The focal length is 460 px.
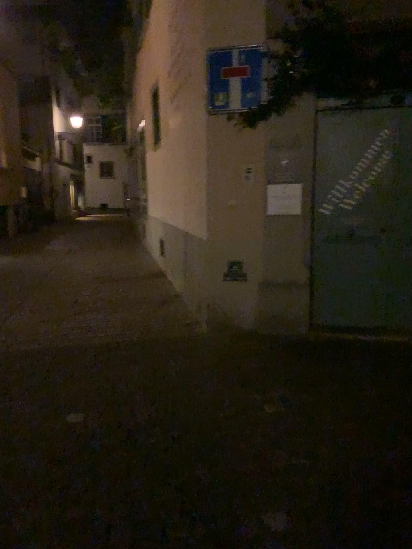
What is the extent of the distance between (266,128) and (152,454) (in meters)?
2.96

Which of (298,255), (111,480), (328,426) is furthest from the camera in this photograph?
(298,255)

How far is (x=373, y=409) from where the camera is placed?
9.49ft

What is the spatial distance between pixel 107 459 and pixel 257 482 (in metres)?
0.81

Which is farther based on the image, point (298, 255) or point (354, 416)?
point (298, 255)

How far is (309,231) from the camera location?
4.18 metres

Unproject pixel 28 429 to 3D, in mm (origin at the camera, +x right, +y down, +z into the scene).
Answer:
(-1071, 970, 2770)

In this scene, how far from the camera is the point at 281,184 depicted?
4156 millimetres

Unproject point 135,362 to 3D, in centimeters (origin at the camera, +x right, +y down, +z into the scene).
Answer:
(-58, 78, 379)

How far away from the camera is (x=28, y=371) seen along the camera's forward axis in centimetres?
366

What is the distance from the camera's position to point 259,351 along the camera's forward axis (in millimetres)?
3906

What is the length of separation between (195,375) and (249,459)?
3.73 ft

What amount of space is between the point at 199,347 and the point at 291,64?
2.56 meters

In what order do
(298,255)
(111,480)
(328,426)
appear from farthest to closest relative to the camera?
(298,255) > (328,426) > (111,480)

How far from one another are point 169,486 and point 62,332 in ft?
9.03

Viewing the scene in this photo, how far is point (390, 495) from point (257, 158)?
3.09 meters

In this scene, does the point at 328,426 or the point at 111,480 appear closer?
the point at 111,480

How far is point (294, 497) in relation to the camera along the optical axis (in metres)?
2.11

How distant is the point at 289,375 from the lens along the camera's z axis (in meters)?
3.43

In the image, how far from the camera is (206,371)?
141 inches

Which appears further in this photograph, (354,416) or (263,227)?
(263,227)

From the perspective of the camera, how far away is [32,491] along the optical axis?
2205 mm

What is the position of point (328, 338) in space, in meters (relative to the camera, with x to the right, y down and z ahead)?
(1.11, 0.64, 4.13)
